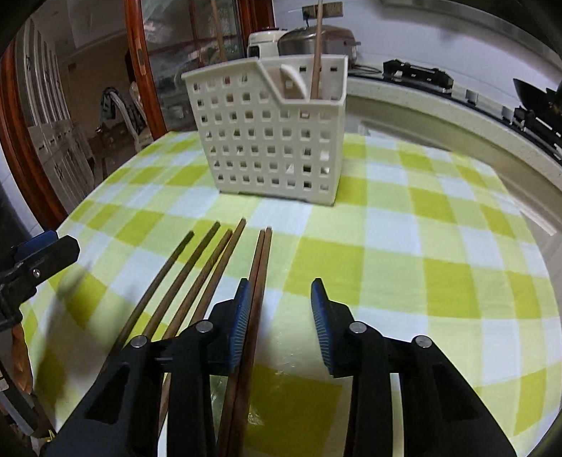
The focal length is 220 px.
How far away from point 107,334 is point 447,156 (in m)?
0.548

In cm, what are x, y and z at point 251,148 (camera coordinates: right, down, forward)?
(-2.9, -7.8, 20.5)

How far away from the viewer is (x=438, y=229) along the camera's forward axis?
0.188 m

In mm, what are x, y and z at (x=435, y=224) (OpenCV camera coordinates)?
(164, -5, 193)

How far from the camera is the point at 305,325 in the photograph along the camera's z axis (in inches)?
5.50

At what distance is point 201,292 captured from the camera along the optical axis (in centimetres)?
16.4

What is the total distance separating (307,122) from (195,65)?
124.7 centimetres

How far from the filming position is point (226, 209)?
0.240 m

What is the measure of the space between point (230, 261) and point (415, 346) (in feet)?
0.510

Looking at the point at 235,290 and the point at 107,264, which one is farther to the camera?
the point at 107,264

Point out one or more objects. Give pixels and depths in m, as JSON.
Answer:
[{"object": "white spoon handle", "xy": [297, 77], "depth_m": 0.192}, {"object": "white perforated basket", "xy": [268, 138], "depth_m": 0.190}]

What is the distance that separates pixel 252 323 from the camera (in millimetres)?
143

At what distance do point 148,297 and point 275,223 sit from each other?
5.47 inches

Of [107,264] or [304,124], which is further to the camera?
[107,264]

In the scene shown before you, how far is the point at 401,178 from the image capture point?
0.259 metres

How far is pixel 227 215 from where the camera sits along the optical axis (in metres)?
0.231

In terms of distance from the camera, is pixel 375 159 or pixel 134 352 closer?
pixel 134 352

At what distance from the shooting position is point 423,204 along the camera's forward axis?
0.715 feet
